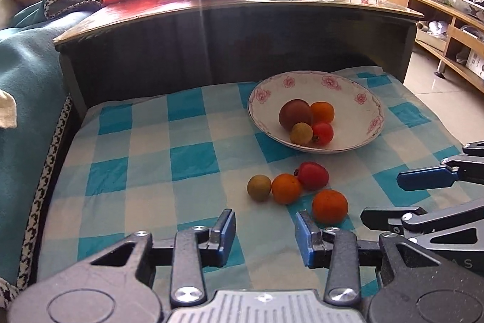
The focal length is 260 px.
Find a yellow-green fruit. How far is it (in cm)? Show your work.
Position in the image: (258, 188)
Opposite edges: (259, 174), (259, 202)
Span in pixels = 202 - 174 = 28 px
Real span ≈ 2.8 cm
Depth = focal length × real span / span in pixels = 260 × 2.8 / 28 = 26.0 cm
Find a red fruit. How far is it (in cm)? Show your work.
Position in the image: (313, 176)
Opposite edges: (300, 183), (324, 168)
Span in pixels = √((324 - 300)² + (183 - 168)²) = 28 px
Real span ≈ 3.0 cm
Depth = focal length × real span / span in pixels = 260 × 3.0 / 28 = 27.9 cm
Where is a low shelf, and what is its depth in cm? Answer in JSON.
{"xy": [480, 78], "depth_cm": 93.8}
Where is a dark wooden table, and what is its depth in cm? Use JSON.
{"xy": [227, 15], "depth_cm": 32.9}
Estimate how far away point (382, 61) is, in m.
0.466
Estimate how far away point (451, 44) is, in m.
1.030
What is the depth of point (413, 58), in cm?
134.0
